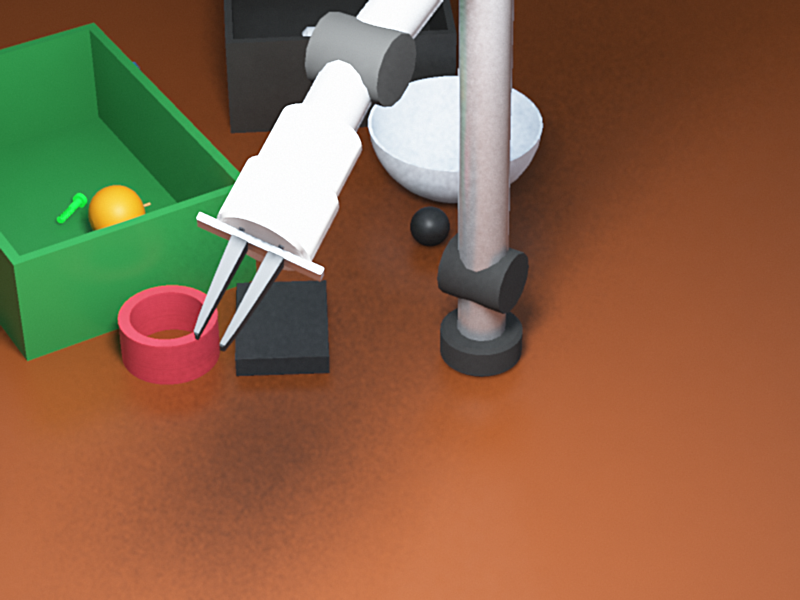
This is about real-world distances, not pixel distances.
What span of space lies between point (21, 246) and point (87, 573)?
502 mm

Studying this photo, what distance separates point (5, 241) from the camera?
2.046 meters

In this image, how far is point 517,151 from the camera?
2.338m

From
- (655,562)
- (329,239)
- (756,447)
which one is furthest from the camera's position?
(329,239)

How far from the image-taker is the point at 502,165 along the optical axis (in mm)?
1935

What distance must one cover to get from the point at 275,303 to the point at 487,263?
0.248 meters

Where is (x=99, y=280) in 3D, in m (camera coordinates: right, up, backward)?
(-0.299, 0.019, -2.083)

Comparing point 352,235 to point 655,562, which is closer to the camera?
point 655,562

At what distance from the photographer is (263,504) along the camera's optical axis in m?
1.925

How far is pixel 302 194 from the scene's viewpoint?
63.38 inches

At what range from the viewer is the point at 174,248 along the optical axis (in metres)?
2.113

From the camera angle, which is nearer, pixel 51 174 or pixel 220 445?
pixel 220 445

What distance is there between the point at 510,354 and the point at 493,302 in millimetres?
76

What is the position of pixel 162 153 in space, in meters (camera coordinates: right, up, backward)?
(-0.260, 0.160, -2.290)

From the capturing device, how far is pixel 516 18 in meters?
2.623

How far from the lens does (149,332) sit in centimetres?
212.0

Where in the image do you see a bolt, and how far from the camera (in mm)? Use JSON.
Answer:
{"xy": [77, 203], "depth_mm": 2282}

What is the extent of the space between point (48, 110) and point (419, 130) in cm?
42.6
